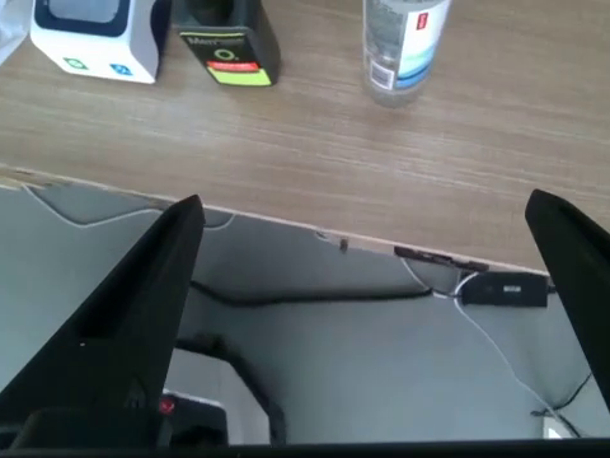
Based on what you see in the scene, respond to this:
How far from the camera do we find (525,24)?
0.368m

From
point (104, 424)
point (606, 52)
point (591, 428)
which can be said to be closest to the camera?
point (104, 424)

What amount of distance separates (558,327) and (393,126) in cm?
91.9

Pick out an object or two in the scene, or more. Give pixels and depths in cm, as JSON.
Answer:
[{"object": "white barcode scanner", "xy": [97, 36], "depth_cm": 35.8}, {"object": "green label", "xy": [243, 78], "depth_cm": 37.7}]

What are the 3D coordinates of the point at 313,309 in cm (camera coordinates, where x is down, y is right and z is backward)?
(21.3, 2.3, -109.7)

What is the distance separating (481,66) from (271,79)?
0.192 m

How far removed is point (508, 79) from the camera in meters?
0.367

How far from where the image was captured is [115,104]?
1.358 ft

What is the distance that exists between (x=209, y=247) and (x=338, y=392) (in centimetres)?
51.3

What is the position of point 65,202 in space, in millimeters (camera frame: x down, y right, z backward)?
(-70, -638, -1145)

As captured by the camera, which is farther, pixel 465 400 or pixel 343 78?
pixel 465 400

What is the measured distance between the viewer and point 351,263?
3.543 feet

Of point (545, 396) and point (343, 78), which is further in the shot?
point (545, 396)

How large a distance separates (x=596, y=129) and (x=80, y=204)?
116.1 centimetres

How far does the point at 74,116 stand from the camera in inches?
16.48

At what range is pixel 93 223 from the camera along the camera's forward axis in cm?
113.1

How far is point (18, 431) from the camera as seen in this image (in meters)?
0.065

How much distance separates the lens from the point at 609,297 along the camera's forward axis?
81mm
